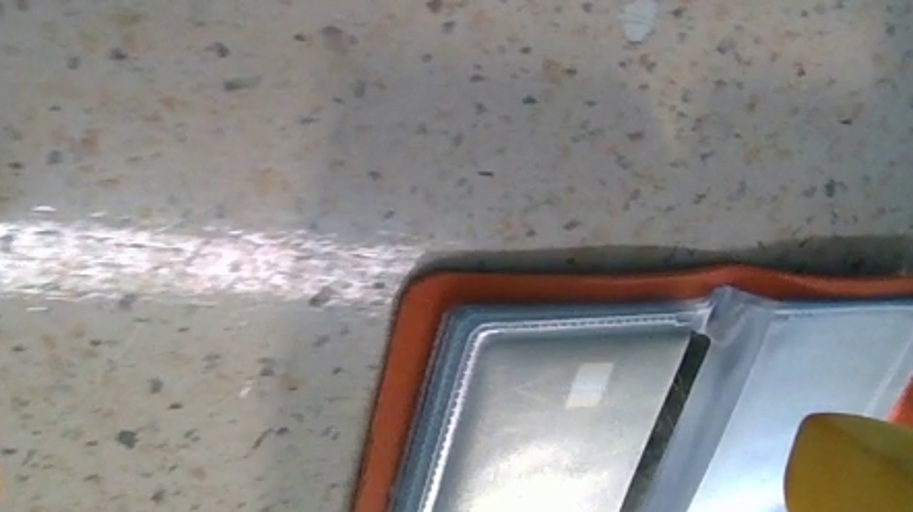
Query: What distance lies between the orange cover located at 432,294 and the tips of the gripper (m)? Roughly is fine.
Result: Around 0.06 m.
